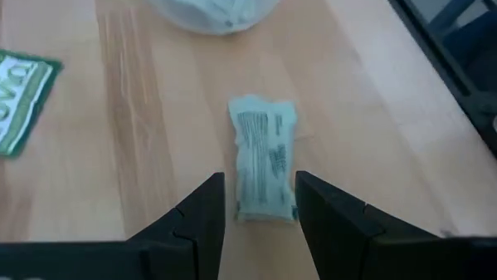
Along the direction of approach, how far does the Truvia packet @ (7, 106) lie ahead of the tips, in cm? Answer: 2.0 cm
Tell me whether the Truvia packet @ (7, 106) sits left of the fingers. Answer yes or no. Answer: yes
